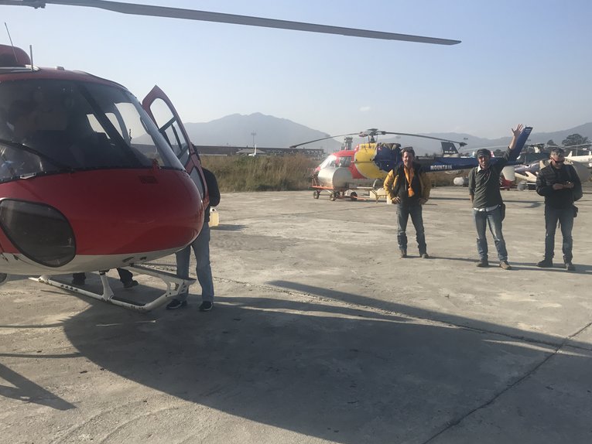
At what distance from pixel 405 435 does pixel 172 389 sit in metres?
1.58

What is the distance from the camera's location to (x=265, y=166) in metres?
27.0

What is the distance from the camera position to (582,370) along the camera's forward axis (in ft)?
12.5

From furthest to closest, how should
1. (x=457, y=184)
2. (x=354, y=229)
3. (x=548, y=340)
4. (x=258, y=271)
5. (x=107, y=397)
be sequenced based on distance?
(x=457, y=184), (x=354, y=229), (x=258, y=271), (x=548, y=340), (x=107, y=397)

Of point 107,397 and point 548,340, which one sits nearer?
point 107,397

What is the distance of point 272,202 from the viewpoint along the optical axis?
18.3 meters

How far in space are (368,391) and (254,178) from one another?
73.7 feet

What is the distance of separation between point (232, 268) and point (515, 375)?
453cm

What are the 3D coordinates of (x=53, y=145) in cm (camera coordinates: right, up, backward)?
(-163, 52, -363)

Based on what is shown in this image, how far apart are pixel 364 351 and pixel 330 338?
16.1 inches

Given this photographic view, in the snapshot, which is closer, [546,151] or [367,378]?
[367,378]

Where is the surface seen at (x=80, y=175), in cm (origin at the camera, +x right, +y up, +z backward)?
(-140, 31, -352)

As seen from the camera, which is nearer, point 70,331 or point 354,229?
point 70,331

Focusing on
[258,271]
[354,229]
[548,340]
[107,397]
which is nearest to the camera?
[107,397]

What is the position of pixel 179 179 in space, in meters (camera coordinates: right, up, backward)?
(-0.86, 0.31, -4.00)

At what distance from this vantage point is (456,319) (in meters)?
5.07

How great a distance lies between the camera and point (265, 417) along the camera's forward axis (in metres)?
3.18

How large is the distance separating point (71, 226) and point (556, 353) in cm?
367

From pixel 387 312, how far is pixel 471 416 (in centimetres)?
220

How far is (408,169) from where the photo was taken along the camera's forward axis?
26.7 feet

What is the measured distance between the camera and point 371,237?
1019 cm

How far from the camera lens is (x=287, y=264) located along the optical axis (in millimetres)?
7678

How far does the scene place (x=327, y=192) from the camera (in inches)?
908
